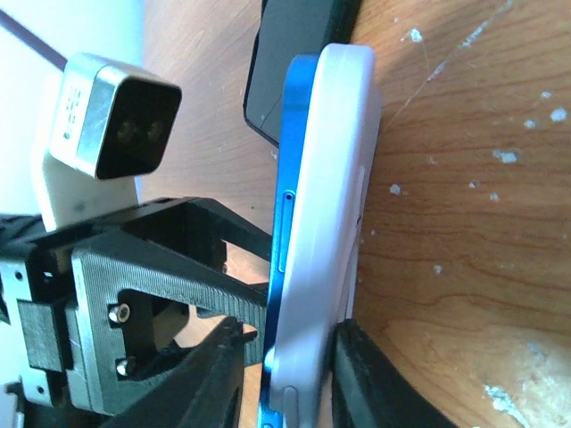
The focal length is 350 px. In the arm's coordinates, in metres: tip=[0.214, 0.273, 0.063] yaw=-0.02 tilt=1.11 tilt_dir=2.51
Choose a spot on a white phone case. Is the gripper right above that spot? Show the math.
White phone case: at (331, 178)
Spot straight below the gripper: (421, 307)
Gap right in the picture: about 0.023 m (measured parallel to the ground, though from here the point appears left of the landing spot)
Gap up in the picture: about 0.038 m
Picture right, in the arm's axes = (cos(yaw), sin(yaw)) = (cos(-0.02), sin(-0.02)) = (1.000, -0.020)
Picture up, in the arm's axes = (-sin(yaw), cos(yaw)) = (0.020, 1.000)
Move = gap right * picture right + gap up * picture up = 0.023 * (1.000, -0.020) + 0.038 * (0.020, 1.000) = (0.024, 0.038) m
Target = tip + move = (0.214, 0.273) + (0.024, 0.038) = (0.238, 0.311) m
Distance to move = sqrt(0.024^2 + 0.038^2) = 0.045 m
Lined up (within 0.02 m)? 0.045 >= 0.02, so no
